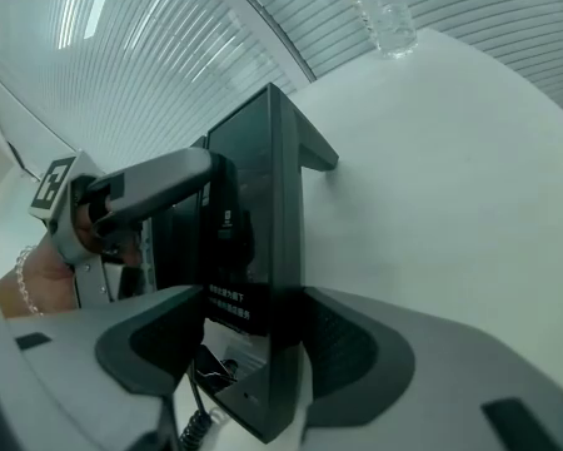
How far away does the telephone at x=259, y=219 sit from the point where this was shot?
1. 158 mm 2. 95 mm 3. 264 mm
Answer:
2
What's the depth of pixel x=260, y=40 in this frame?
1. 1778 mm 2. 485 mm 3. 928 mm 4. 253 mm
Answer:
4
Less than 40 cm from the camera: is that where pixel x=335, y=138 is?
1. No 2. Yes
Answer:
2
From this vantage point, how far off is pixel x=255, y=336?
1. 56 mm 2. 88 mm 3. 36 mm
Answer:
2
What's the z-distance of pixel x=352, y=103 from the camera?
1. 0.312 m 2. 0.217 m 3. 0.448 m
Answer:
2
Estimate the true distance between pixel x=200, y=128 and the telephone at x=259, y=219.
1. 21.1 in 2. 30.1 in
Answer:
1
